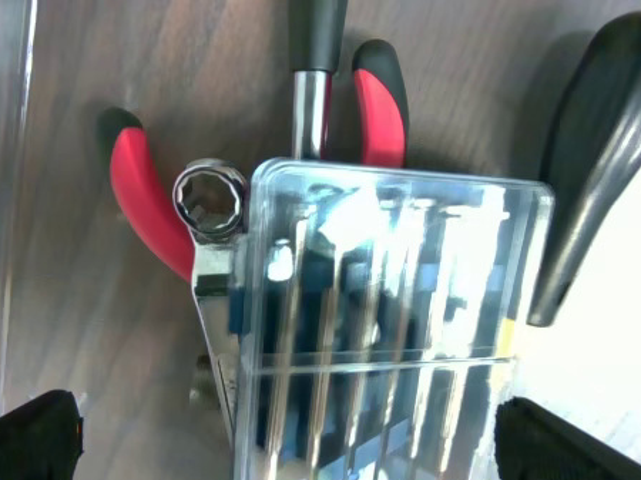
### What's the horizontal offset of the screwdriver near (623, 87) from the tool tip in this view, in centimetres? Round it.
8 cm right

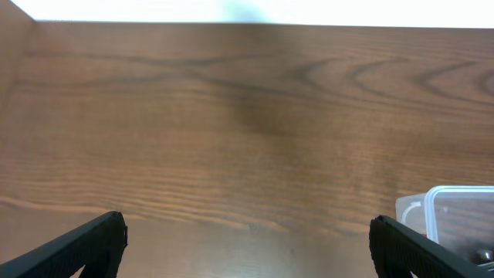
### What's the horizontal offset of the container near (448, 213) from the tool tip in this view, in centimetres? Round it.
28 cm right

